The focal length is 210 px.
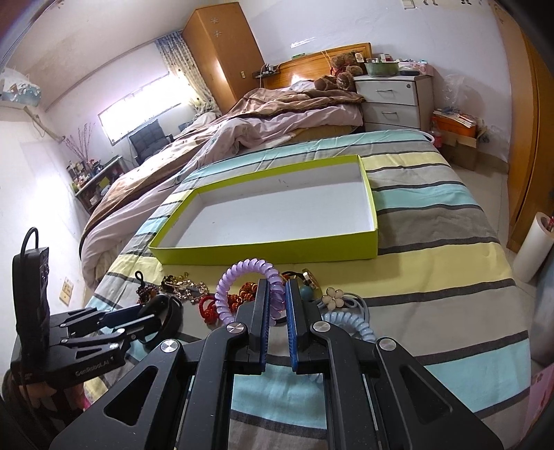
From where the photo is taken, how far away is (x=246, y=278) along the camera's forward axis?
8.33 inches

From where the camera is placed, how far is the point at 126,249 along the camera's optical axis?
34.6cm

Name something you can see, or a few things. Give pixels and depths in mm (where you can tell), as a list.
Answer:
- paper roll [532,249]
- pale blue coil tie [350,322]
- flower clip [332,298]: 148 mm
- purple coil hair tie [242,277]

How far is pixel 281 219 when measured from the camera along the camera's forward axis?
0.836 feet

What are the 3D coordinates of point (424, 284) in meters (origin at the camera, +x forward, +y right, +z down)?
(0.137, 0.119, 0.041)

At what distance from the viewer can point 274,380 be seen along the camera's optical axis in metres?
0.123

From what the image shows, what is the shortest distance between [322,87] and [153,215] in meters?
1.329

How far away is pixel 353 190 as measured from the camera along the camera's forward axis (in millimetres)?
252

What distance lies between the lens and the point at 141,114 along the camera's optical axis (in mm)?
2114

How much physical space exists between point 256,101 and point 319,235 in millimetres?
2016

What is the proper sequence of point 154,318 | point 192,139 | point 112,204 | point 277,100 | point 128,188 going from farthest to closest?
point 192,139, point 277,100, point 128,188, point 112,204, point 154,318

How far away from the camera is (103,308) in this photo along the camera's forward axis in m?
0.235

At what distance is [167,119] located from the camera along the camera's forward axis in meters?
2.353

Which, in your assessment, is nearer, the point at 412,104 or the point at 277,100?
the point at 412,104

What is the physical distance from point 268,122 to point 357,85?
0.614m

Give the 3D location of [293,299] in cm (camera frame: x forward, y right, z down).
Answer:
(9.4, 0.8, 3.1)

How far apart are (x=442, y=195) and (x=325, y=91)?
1.272m

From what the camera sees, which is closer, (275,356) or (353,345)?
(353,345)
